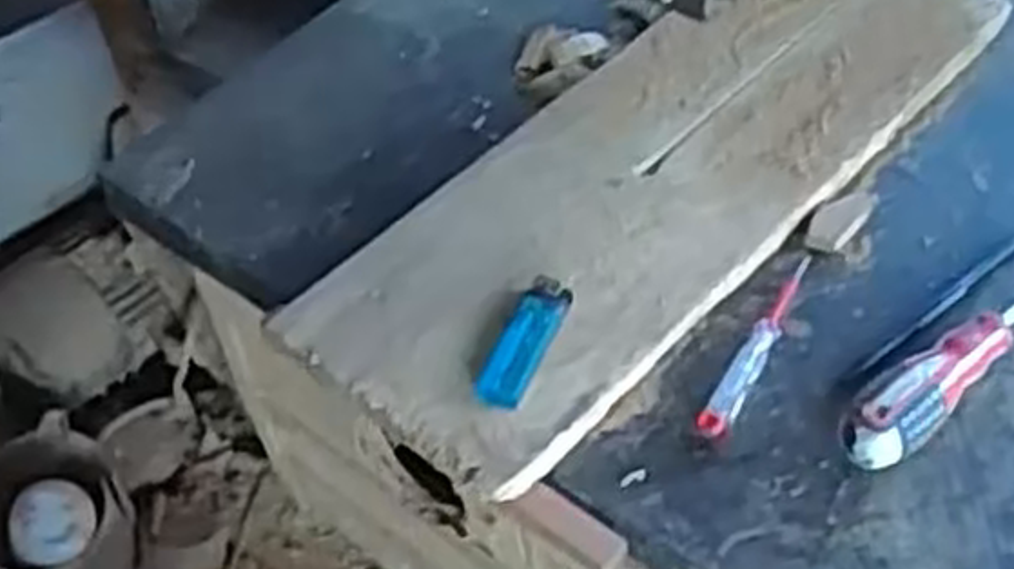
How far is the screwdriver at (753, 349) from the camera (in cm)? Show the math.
Edges: (810, 259), (701, 437)
Physical size across the line of sight ≈ 10.6 cm
Size in the image = √((810 − 701)² + (437 − 259)²) = 209 px
Focal length ≈ 1330 px
Distance = focal length × physical size ÷ size in the image = 1330 × 10.6 ÷ 209 = 67.5 cm
